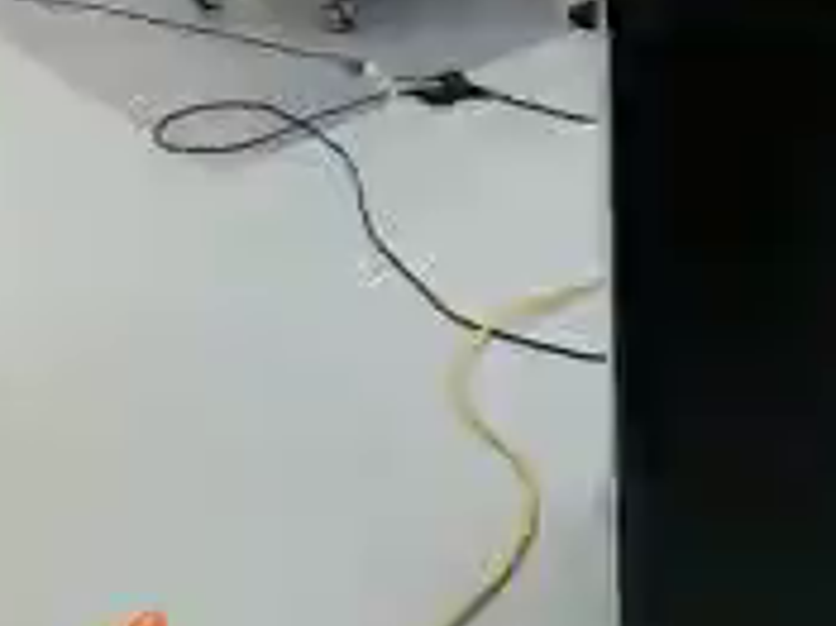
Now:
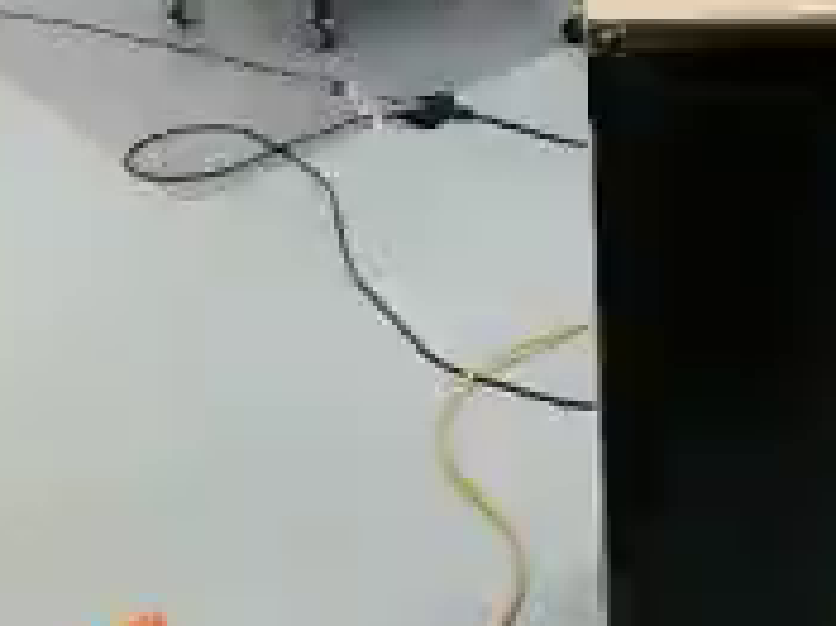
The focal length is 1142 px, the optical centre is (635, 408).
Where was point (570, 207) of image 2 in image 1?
[579, 173]
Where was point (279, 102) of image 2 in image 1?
[300, 81]
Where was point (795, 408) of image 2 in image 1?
[783, 292]
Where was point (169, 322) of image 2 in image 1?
[200, 281]
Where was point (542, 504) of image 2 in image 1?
[553, 444]
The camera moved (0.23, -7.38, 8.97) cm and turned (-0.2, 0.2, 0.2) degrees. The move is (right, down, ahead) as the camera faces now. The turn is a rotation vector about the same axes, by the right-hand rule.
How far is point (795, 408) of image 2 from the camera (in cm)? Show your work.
Match in image 1: (783, 292)
Lens distortion: small
Corrected for the turn = (783, 292) rotated by (0.2, -0.2, -0.2) degrees = (779, 288)
Shift in y = 288 − 408 = -120 px
Pixels from centre = 288 − 408 = -120 px
Depth = (focal length × move down − pixels from centre × move ahead) / shift = (1142 × (-7.38) − (-120) × 8.97) / (-120) = (-8427.96 − (-1076.4)) / (-120) = -7351.56 / (-120) = 61.3 cm
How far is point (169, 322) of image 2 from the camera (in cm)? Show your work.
Match in image 1: (200, 281)
Lens distortion: small
Corrected for the turn = (200, 281) rotated by (0.2, -0.2, -0.2) degrees = (195, 278)
Shift in y = 278 − 322 = -44 px
Pixels from centre = 278 − 408 = -130 px
Depth = (focal length × move down − pixels from centre × move ahead) / shift = (1142 × (-7.38) − (-130) × 8.97) / (-44) = (-8427.96 − (-1166.1)) / (-44) = -7261.86 / (-44) = 165.0 cm
